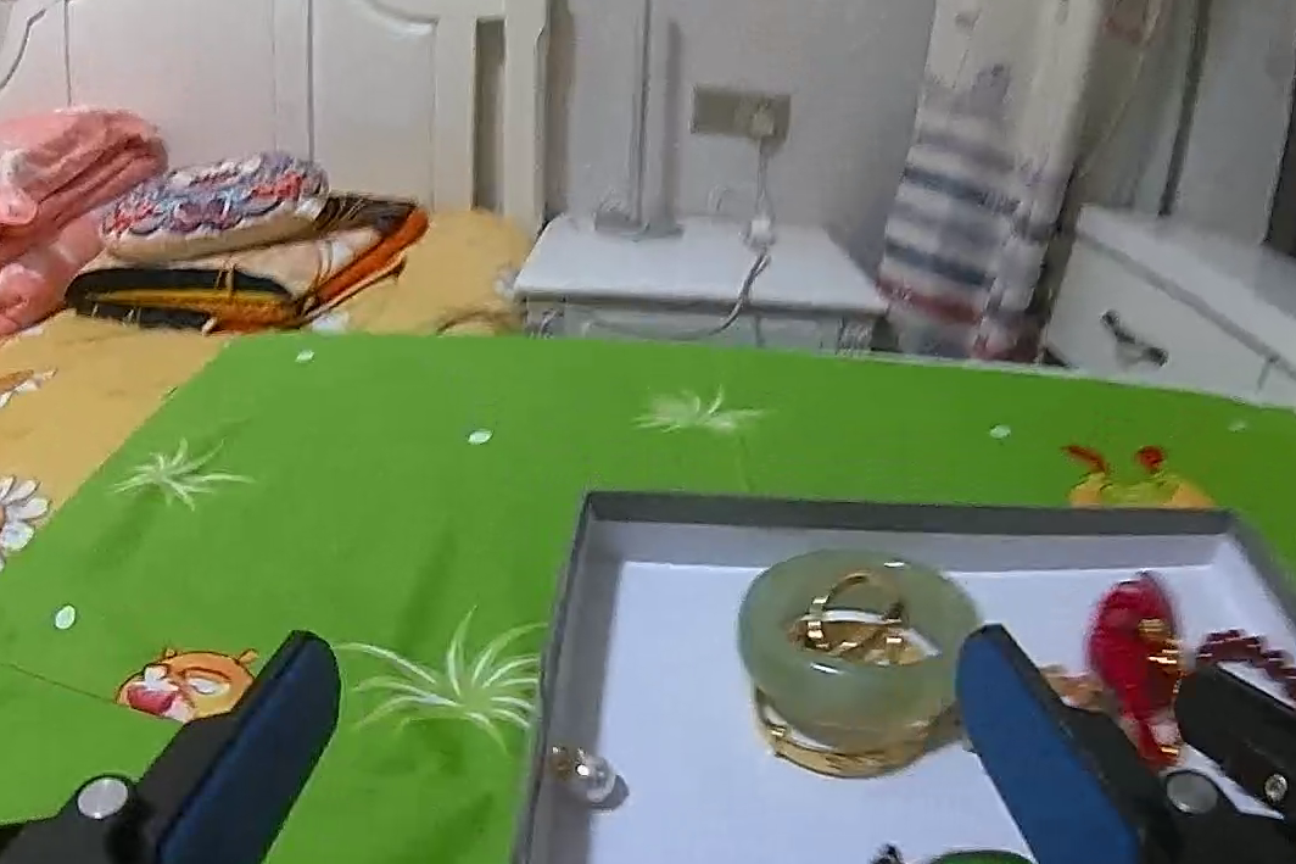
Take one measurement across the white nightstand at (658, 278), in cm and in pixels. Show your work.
True span: about 52.0 cm
Edges: (520, 270), (877, 291)
Span in pixels = sqrt((877 - 520)^2 + (291 - 270)^2) = 358 px
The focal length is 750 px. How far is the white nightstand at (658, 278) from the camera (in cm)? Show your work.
Depth = focal length * true span / span in pixels = 750 * 52.0 / 358 = 108.9 cm
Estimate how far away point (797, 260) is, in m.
1.15
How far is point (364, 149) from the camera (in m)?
1.24
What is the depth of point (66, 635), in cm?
20.6
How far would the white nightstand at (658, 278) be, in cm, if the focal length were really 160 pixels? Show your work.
Depth = focal length * true span / span in pixels = 160 * 52.0 / 358 = 23.2 cm
